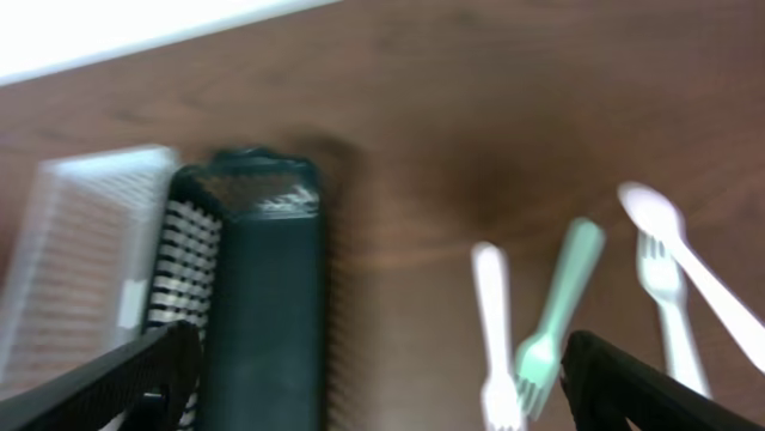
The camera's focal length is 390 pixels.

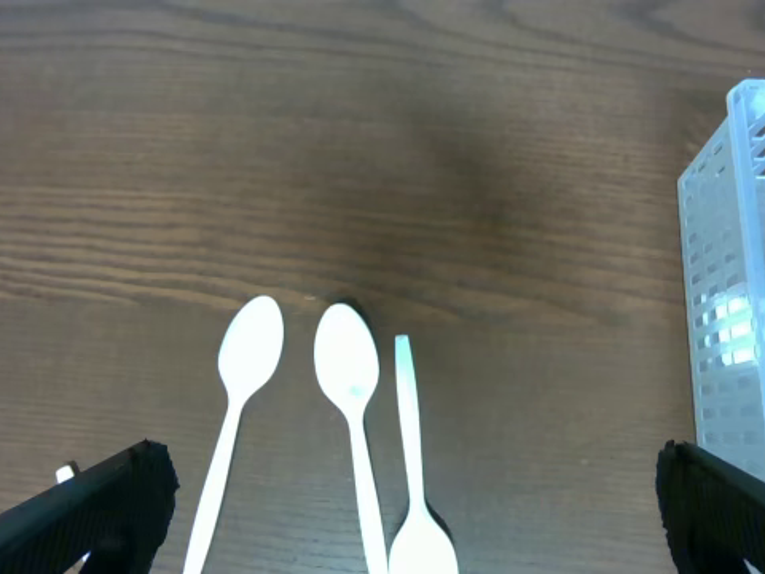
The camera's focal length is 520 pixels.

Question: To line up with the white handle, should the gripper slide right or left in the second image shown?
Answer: left

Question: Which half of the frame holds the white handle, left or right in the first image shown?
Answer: right

